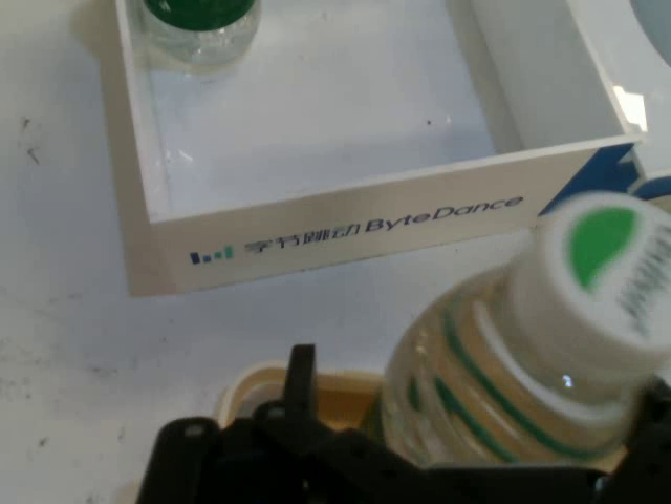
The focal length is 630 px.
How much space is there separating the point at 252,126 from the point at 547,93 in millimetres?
152

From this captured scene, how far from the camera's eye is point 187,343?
296 millimetres

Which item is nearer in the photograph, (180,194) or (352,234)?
(352,234)

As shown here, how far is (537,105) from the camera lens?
0.325m

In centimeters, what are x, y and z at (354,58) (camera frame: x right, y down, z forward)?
(1.1, -11.1, 36.4)

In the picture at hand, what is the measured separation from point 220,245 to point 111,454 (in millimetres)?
103

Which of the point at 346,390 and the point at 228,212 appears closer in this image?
the point at 228,212

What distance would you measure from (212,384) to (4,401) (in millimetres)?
89

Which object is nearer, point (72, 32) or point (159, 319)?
point (159, 319)

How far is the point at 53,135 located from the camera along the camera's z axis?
0.332m

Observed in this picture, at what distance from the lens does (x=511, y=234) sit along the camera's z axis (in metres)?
0.332

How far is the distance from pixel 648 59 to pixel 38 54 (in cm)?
30.9

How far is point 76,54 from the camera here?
352 millimetres

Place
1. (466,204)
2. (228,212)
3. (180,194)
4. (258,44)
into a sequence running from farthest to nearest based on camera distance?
1. (258,44)
2. (180,194)
3. (466,204)
4. (228,212)

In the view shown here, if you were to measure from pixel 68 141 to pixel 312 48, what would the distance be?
142 mm

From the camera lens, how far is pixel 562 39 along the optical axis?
295 mm

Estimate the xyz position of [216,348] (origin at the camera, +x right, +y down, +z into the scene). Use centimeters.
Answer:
(-5.6, 4.5, 29.6)

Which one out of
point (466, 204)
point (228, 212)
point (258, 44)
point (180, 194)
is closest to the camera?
point (228, 212)

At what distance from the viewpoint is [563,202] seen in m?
0.305

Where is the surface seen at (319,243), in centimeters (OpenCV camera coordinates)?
(-0.8, -0.4, 28.7)

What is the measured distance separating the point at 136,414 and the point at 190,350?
36mm

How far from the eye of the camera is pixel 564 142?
12.09 inches

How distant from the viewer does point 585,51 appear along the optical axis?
0.919 feet
